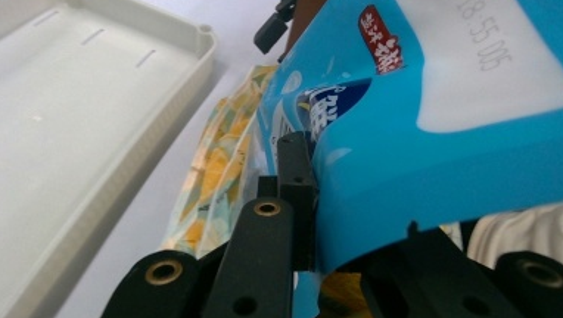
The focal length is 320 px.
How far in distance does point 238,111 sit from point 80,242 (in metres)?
0.160

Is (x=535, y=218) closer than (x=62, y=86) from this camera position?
No

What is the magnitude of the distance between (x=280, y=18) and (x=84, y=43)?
0.693 feet

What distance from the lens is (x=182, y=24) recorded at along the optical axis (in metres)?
0.342

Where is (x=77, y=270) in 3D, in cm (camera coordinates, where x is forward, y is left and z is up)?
(22.0, 14.1, -7.7)

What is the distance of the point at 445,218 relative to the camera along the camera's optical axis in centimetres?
5.5

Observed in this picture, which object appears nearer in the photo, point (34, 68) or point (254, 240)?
point (254, 240)

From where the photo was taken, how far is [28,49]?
315mm

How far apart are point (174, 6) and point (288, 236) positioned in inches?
17.14

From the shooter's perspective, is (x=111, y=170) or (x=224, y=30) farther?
(x=224, y=30)

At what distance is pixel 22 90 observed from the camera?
28.7 centimetres

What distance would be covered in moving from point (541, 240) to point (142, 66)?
437 millimetres

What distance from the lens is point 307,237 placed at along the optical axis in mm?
83

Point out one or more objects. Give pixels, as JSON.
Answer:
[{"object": "pouch", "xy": [438, 89]}]

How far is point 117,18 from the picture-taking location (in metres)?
0.359

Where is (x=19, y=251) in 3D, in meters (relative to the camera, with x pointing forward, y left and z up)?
(0.217, 0.178, -0.063)

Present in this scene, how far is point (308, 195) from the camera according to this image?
8.0 cm

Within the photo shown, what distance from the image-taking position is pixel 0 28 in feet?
1.020
